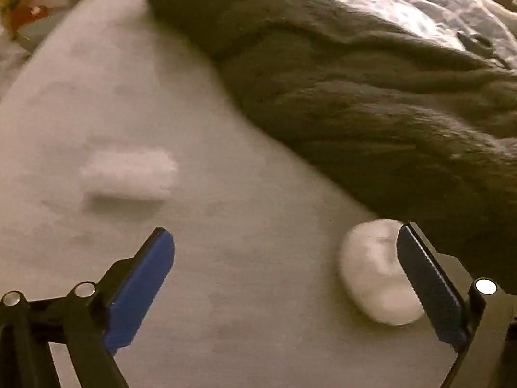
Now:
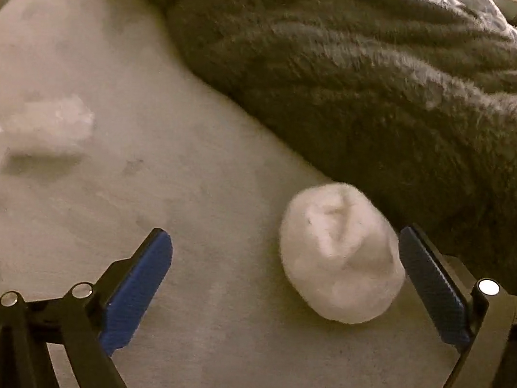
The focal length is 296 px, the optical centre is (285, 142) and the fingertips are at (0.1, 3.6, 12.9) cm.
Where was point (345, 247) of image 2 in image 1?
[394, 266]
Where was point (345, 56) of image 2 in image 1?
[386, 114]
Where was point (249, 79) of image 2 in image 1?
[306, 133]
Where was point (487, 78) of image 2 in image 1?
[500, 119]
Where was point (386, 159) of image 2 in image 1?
[419, 198]
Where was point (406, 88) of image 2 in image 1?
[435, 142]
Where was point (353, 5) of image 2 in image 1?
[387, 59]
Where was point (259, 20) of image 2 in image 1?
[311, 77]
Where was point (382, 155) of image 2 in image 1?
[416, 195]
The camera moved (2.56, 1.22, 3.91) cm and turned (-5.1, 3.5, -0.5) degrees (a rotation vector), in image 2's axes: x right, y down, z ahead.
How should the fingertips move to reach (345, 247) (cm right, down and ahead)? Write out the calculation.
Same point in image 1: (394, 266)
Lens distortion: too large to triangulate
Estimated depth ≈ 10.7 cm
Right of the camera ≈ 2.3 cm
Down from the camera ≈ 4.0 cm
From the fingertips = (right, down, depth) - fingertips = (2.3, 4.0, 10.7) - (0.1, 3.6, 12.9) = (2.2, 0.4, -2.2) cm
Between the fingers? maybe
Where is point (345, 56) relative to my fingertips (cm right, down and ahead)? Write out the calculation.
Same point in image 1: (386, 114)
Lens distortion: small
Without the rotation = (386, 114) rotated by (5.1, -3.5, 0.5) degrees = (368, 89)
Shift in y = 89 - 56 = 33 px
Pixels from centre = 89 - 142 = -53 px
Depth = (focal length · move down - pixels from centre · move ahead) / shift = (296 · 1.22 - (-53) · 3.91) / 33 = (361.12 - (-207.23)) / 33 = 568.35 / 33 = 17.2 cm
Right of the camera ≈ 3.7 cm
Down from the camera ≈ -5.2 cm
From the fingertips = (right, down, depth) - fingertips = (3.7, -5.2, 17.2) - (0.1, 3.6, 12.9) = (3.6, -8.8, 4.3) cm
Between the fingers? no
